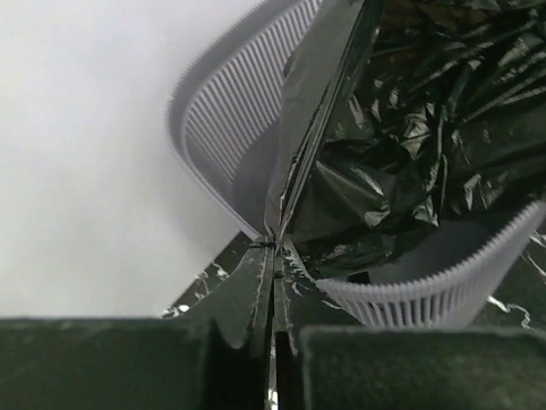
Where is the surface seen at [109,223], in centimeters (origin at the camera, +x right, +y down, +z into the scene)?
(-16.2, 1.8, 43.9)

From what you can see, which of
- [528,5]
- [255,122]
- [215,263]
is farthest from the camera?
[215,263]

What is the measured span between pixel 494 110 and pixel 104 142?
1.025 ft

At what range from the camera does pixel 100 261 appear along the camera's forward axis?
0.454 meters

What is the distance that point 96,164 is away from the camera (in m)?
0.395

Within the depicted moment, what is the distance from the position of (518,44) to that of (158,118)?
0.311m

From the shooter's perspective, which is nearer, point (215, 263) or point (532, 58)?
point (532, 58)

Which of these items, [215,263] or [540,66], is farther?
[215,263]

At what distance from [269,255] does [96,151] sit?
0.303 meters

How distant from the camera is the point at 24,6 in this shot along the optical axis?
0.958 ft

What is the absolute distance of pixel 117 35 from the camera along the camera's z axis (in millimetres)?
348

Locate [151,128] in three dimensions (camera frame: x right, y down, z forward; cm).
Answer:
(-11.5, -7.3, 41.7)

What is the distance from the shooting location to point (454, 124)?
20.9cm

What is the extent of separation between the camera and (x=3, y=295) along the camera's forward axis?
393mm

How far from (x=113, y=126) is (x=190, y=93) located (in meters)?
0.099

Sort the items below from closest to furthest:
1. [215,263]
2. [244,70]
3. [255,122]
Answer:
[244,70] < [255,122] < [215,263]

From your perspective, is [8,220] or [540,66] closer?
[540,66]

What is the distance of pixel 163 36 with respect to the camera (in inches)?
14.88

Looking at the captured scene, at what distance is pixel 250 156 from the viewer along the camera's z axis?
0.406 m

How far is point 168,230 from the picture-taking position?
0.505m

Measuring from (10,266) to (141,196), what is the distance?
13.0 cm

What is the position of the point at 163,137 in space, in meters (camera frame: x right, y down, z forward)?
(-0.107, -0.066, 0.433)

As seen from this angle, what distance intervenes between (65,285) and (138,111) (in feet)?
0.616
